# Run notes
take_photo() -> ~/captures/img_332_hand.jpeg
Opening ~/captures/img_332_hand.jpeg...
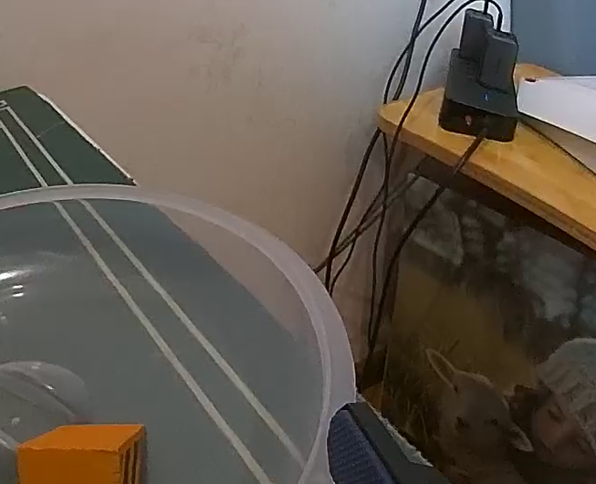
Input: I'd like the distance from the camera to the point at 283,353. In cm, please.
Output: 19.4 centimeters
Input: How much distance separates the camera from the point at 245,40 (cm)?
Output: 61.1 centimeters
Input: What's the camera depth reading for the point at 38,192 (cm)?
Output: 24.5 centimeters
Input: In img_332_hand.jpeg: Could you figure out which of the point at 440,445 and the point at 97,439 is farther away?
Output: The point at 440,445
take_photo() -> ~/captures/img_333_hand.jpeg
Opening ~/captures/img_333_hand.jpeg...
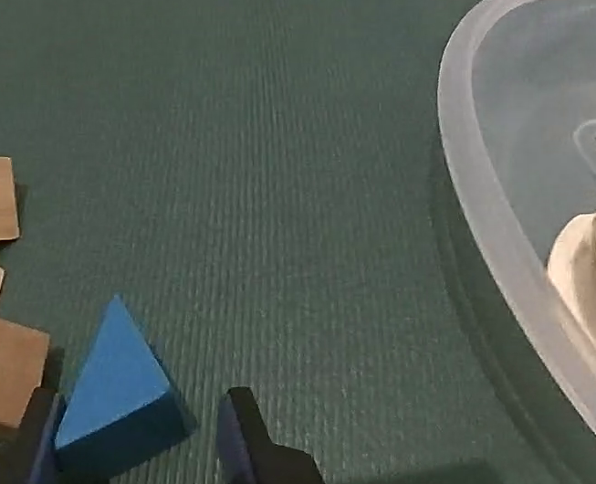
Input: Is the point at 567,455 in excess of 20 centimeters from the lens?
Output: No
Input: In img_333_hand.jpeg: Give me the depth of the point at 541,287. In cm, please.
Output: 11.3 centimeters
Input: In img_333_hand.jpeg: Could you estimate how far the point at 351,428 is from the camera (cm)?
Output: 12.8 centimeters
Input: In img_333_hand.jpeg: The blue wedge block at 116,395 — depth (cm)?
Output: 10.2 centimeters
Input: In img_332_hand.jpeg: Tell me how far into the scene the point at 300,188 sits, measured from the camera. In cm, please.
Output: 75.1 centimeters
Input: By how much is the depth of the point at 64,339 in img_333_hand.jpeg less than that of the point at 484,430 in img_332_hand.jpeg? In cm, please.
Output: 60.8 centimeters
